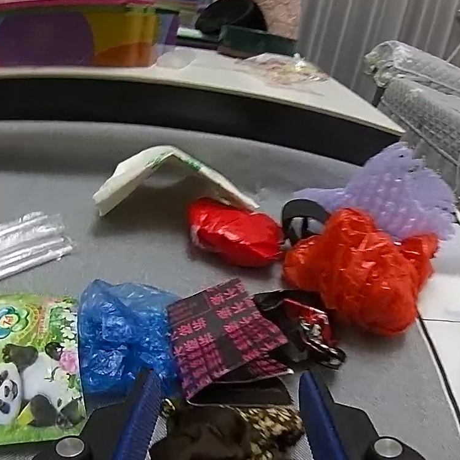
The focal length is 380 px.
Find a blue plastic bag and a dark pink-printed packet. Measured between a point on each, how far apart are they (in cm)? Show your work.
Blue plastic bag: at (121, 335), depth: about 17.2 cm
Dark pink-printed packet: at (225, 335), depth: about 18.4 cm
Difference in the image plane: about 4.9 cm
Depth difference = 18.4 - 17.2 = 1.2 cm
Total distance = sqrt(difference in the image plane^2 + depth difference^2) = sqrt(4.9^2 + 1.2^2) = 5.0 cm
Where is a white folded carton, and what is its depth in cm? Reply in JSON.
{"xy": [132, 177], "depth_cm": 26.3}
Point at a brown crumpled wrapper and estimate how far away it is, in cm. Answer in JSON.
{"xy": [231, 458], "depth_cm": 12.8}
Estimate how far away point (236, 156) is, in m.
0.36
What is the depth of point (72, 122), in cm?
33.4
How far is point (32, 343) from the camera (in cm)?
16.7
